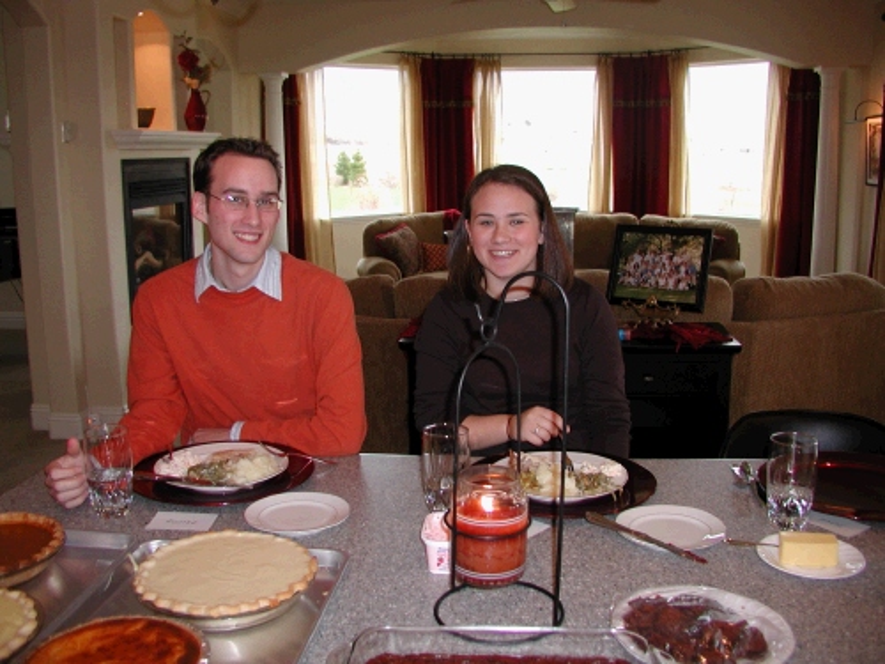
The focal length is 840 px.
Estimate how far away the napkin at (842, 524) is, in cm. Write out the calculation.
Edge pixels: (809, 514), (867, 530)
Actual span ≈ 10.1 cm
Span in pixels = sqrt((867 - 809)^2 + (530 - 514)^2) = 60 px
Depth = focal length * actual span / span in pixels = 840 * 10.1 / 60 = 141.4 cm
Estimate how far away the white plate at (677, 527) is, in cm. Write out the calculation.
Edge pixels: (629, 508), (721, 542)
Actual span ≈ 16.2 cm
Span in pixels = sqrt((721 - 629)^2 + (542 - 508)^2) = 98 px
Depth = focal length * actual span / span in pixels = 840 * 16.2 / 98 = 138.9 cm
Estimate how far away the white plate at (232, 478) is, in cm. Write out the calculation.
Edge pixels: (152, 467), (287, 467)
Actual span ≈ 26.4 cm
Span in pixels = 287 - 152 = 135 px
Depth = focal length * actual span / span in pixels = 840 * 26.4 / 135 = 164.3 cm
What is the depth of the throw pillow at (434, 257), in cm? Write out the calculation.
Edge pixels: (434, 243), (434, 272)
Actual span ≈ 26.4 cm
Span in pixels = 272 - 243 = 29 px
Depth = focal length * actual span / span in pixels = 840 * 26.4 / 29 = 764.7 cm
